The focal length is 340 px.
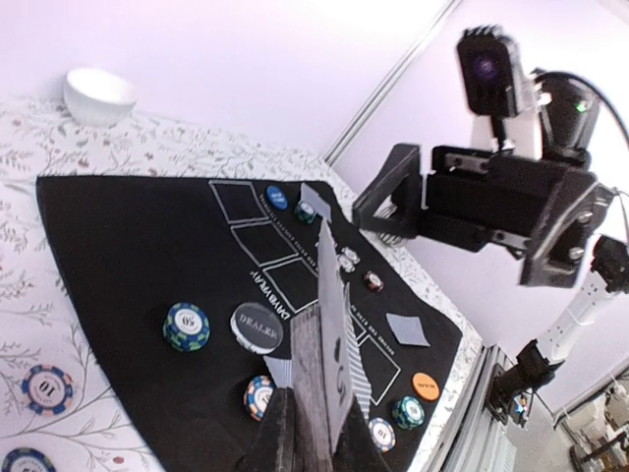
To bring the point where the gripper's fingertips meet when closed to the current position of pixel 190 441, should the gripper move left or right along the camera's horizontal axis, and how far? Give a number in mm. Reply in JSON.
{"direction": "left", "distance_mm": 94}

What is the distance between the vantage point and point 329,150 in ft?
3.360

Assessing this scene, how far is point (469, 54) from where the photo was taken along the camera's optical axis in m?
0.157

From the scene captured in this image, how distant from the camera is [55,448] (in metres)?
0.144

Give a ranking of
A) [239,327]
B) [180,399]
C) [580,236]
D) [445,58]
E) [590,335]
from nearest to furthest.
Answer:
[580,236], [180,399], [239,327], [590,335], [445,58]

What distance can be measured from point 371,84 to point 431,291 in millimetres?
598

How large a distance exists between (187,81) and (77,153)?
274 mm

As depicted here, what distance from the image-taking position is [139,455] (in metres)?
0.181

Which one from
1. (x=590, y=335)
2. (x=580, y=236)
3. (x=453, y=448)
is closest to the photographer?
(x=580, y=236)

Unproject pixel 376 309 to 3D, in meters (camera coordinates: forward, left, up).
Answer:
(0.535, -0.108, -0.127)

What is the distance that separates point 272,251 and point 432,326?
1.134ft

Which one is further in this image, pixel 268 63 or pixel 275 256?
pixel 268 63

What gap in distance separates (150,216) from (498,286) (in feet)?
2.615

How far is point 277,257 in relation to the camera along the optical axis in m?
0.475

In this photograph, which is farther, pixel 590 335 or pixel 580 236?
pixel 590 335

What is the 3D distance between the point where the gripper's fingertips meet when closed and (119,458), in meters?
0.187

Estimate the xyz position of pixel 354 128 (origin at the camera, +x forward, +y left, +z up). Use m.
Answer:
(0.978, -0.130, 0.313)

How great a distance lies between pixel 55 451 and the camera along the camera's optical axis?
0.143 m

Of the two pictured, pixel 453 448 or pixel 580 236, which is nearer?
pixel 580 236

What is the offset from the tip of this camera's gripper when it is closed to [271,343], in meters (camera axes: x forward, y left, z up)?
(0.243, 0.042, -0.065)

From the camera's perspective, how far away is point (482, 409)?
492 millimetres

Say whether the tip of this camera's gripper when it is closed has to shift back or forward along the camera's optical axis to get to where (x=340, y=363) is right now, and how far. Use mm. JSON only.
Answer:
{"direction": "back", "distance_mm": 19}

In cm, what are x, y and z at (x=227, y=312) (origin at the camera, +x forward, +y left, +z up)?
(34.1, 8.9, -8.5)

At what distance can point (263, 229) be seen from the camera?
1.650 feet

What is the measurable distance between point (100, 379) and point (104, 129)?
388mm

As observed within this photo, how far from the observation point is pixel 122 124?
474 millimetres

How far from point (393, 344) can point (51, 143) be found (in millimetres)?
569
